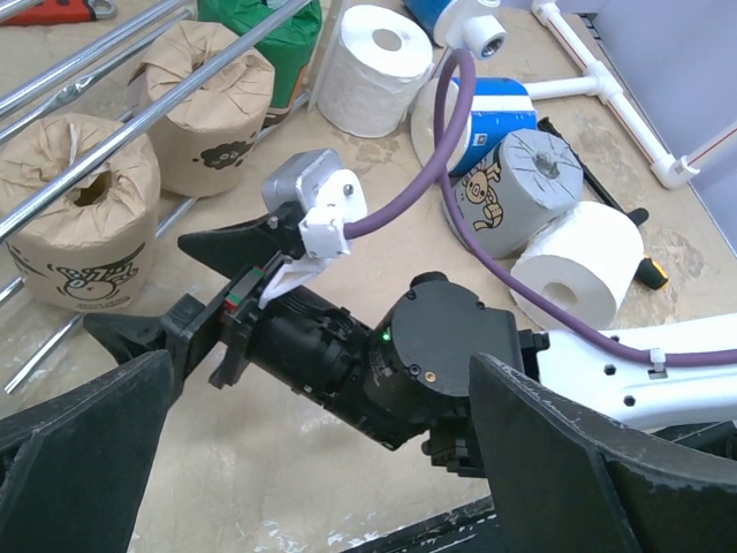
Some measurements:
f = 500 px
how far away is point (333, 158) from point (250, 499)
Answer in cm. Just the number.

29.5

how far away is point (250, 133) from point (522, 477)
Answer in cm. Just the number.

38.0

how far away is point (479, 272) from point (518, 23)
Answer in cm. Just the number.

53.0

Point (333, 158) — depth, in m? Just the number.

0.244

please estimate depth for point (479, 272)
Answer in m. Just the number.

0.585

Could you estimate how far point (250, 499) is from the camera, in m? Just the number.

0.397

